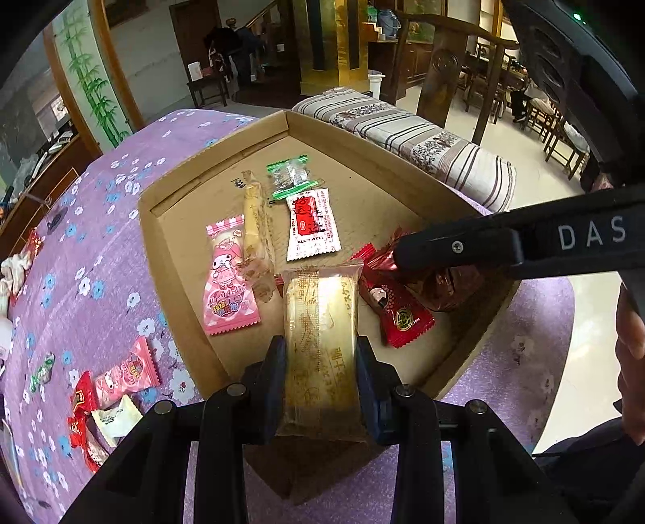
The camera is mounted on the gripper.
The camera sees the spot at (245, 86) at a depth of 237.7 centimetres.
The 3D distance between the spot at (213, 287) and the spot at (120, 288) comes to 13.6 centimetres.
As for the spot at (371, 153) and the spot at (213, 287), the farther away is the spot at (371, 153).
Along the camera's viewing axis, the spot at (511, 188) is 44.4 centimetres out.
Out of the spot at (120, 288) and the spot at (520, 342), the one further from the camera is the spot at (120, 288).
